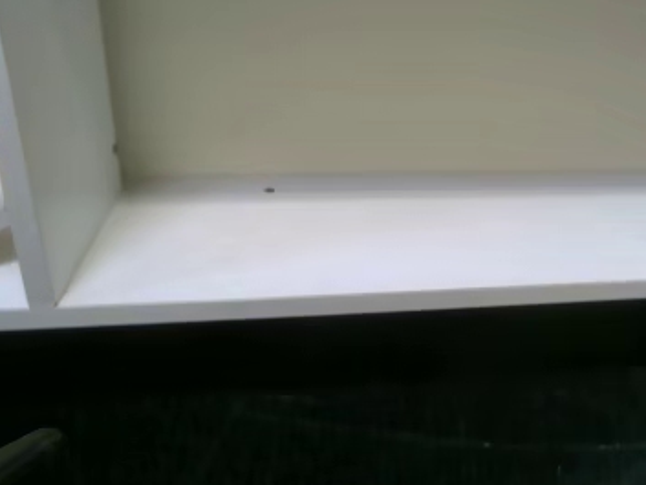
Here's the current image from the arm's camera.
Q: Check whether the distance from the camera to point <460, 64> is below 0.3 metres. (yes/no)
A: No
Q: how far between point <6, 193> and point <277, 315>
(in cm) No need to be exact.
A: 14 centimetres
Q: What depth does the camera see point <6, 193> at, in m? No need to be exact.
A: 0.28 metres
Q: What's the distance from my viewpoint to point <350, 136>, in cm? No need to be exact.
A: 49 centimetres
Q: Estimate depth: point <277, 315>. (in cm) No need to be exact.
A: 32 centimetres
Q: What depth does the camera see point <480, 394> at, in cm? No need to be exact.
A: 38 centimetres
